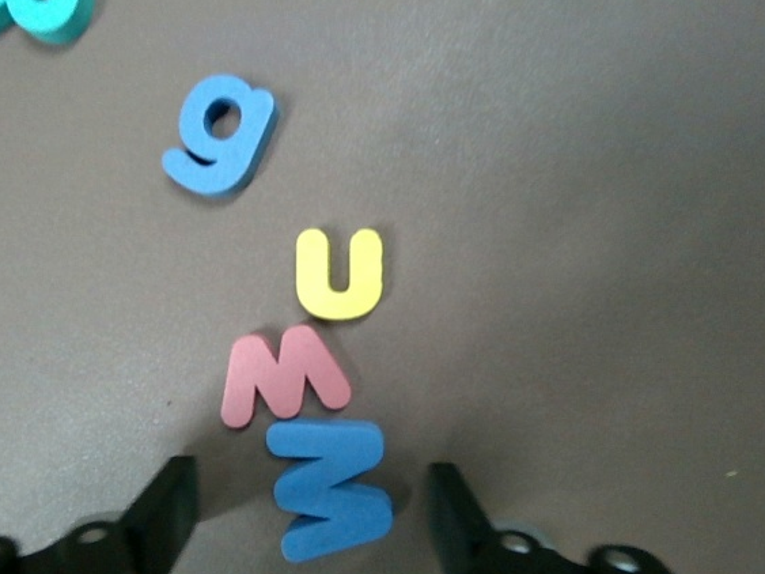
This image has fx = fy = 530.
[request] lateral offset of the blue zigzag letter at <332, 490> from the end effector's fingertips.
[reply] Right 6mm
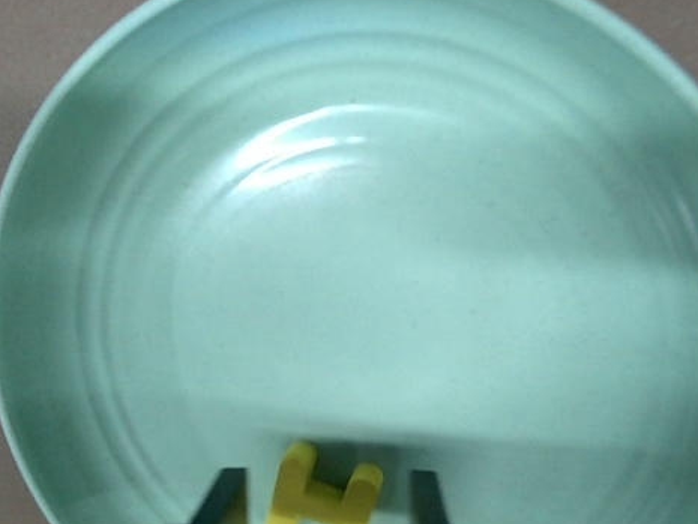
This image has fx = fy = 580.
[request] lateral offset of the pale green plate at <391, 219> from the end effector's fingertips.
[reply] Right 18mm
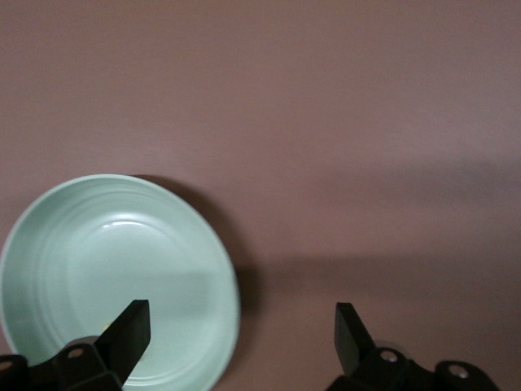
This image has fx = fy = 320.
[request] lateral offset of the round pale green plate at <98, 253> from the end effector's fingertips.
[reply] Left 131mm
